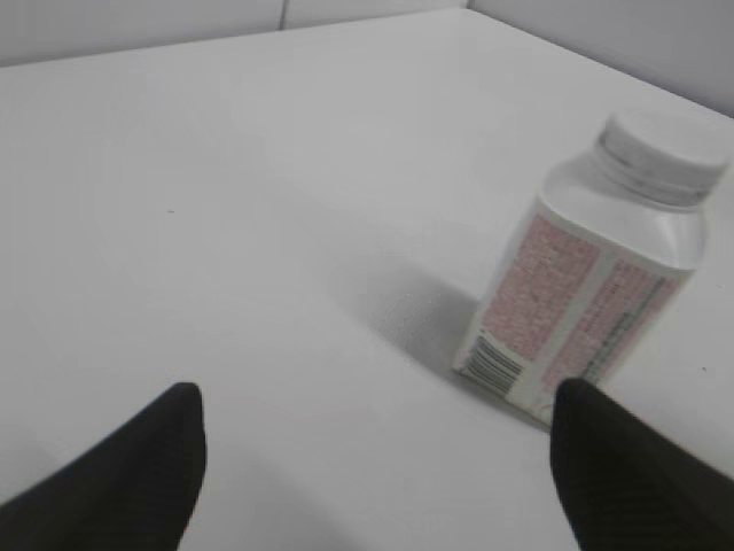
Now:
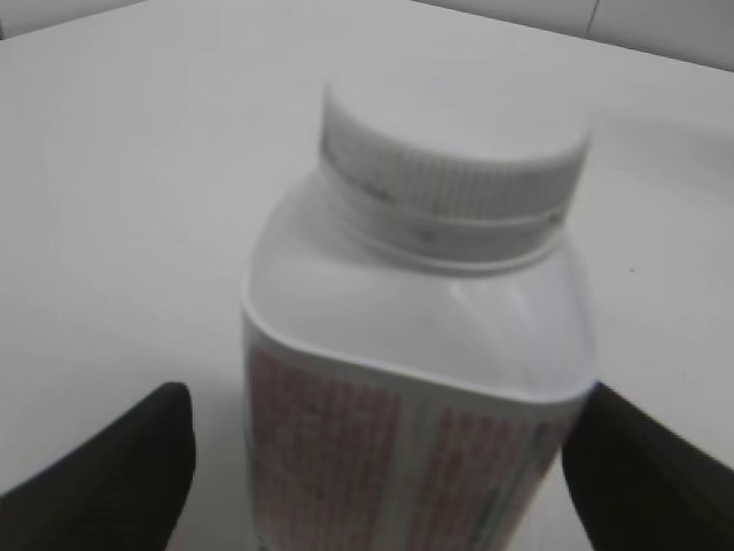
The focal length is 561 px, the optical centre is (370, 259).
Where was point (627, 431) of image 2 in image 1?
on the gripper
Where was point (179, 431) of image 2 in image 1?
on the gripper
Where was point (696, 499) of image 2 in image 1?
on the gripper
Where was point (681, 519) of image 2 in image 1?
on the gripper
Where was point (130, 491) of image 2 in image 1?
on the gripper
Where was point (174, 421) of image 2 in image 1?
on the gripper
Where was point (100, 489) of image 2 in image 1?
on the gripper
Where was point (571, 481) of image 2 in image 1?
on the gripper
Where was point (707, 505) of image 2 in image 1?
on the gripper
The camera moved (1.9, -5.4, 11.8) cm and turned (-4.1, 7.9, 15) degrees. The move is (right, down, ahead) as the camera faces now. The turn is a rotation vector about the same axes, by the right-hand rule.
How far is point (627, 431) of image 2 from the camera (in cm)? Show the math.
Match in image 1: it moves with the camera, so can't triangulate
Estimated depth ≈ 9.4 cm
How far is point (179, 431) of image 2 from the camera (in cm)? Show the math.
Match in image 1: it moves with the camera, so can't triangulate
Estimated depth ≈ 11.0 cm
